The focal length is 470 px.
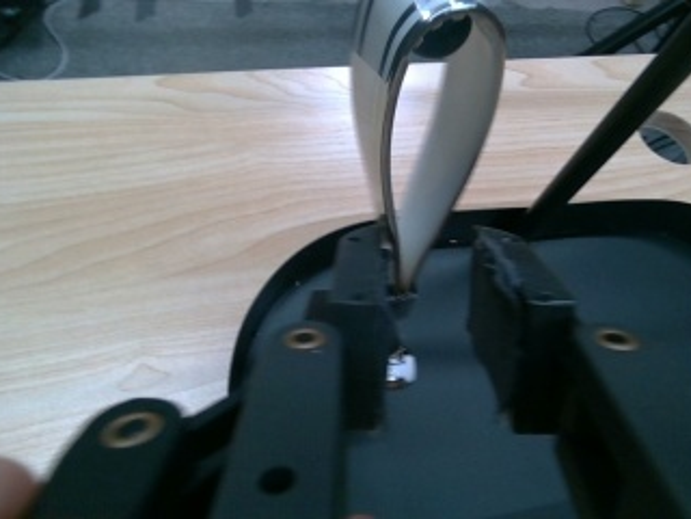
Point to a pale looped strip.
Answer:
[432,163]

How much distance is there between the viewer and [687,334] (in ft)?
0.783

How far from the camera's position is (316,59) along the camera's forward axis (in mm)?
1301

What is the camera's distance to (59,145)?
0.271 m

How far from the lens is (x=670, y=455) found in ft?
0.159

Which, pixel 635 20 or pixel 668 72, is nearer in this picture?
pixel 668 72

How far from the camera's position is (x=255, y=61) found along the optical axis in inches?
50.24

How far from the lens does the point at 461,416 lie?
21.3cm

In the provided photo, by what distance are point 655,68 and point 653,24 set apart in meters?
1.438

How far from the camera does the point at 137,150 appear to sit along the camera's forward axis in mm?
274

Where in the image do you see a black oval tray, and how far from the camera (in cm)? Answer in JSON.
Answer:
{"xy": [681, 282], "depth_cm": 25.3}

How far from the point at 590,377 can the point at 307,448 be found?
0.041 meters

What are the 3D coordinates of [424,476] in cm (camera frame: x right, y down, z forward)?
(3.4, 9.4, 20.1)

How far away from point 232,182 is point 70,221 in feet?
0.271

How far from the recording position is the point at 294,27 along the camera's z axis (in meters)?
1.349

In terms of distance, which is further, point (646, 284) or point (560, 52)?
point (560, 52)

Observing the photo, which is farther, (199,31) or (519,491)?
(199,31)

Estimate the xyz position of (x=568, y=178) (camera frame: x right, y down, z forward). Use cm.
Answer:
(9.3, -3.4, 18.8)

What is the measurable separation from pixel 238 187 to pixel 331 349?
0.689ft
